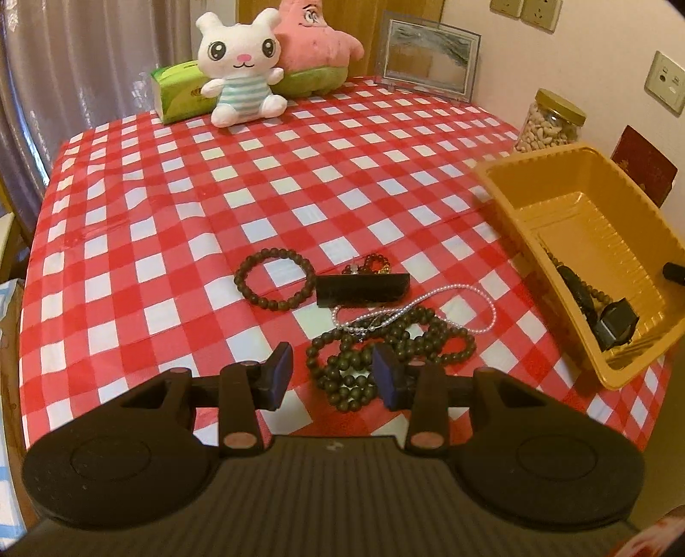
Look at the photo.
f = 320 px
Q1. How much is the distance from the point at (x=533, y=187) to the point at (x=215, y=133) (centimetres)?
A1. 43.1

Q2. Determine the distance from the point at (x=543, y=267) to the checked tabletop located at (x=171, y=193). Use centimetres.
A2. 36.8

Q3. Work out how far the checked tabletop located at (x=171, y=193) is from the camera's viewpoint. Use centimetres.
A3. 30.6

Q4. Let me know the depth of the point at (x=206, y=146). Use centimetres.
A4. 37.8

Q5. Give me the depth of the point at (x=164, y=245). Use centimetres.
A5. 26.1

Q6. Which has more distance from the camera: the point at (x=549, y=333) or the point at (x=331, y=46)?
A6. point at (x=331, y=46)

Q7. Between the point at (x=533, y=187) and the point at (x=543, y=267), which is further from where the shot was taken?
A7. point at (x=533, y=187)

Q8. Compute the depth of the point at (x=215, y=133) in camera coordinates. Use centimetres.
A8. 40.3

